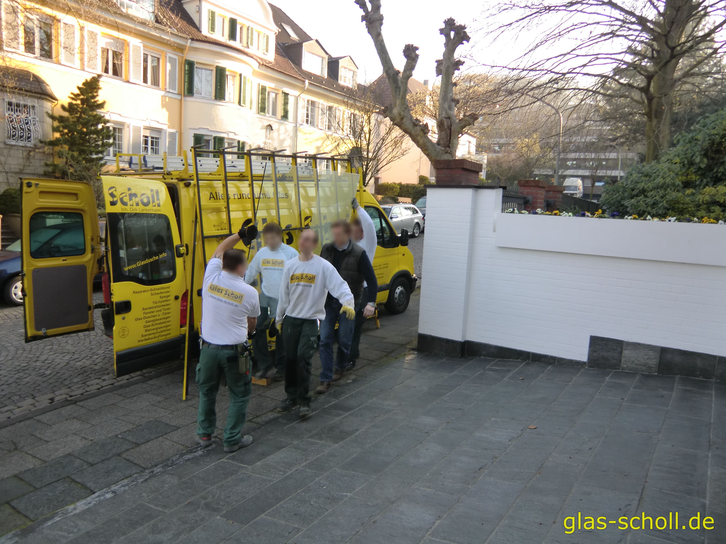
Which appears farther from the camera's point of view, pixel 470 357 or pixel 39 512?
pixel 470 357

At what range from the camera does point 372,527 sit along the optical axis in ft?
10.2

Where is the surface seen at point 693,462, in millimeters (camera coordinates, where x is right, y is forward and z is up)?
(2282, 3736, -1320)

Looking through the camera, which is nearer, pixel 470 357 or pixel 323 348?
pixel 323 348

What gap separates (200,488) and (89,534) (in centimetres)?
72

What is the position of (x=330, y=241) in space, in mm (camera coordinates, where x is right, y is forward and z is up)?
(-401, 6777, 378)

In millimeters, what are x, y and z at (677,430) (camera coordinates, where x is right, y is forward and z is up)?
(2513, 4320, -1270)

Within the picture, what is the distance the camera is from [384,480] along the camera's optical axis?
369 centimetres

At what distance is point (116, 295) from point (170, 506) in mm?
2729

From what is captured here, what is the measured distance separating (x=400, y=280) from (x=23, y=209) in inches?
228

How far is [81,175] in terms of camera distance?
1747 cm

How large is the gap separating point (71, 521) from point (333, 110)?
29.2 m

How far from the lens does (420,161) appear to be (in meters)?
41.5

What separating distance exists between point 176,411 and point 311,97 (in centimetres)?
2759

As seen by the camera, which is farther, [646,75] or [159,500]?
[646,75]

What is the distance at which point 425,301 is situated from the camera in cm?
707

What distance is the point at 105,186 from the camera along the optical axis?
536 centimetres

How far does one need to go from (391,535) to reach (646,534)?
4.53 ft

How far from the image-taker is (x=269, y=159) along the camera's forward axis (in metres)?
6.79

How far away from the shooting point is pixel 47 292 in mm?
6395

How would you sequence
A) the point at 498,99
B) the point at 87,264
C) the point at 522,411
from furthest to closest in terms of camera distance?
the point at 498,99, the point at 87,264, the point at 522,411

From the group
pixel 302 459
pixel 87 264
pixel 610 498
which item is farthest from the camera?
pixel 87 264

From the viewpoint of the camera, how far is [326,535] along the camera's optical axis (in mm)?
3061
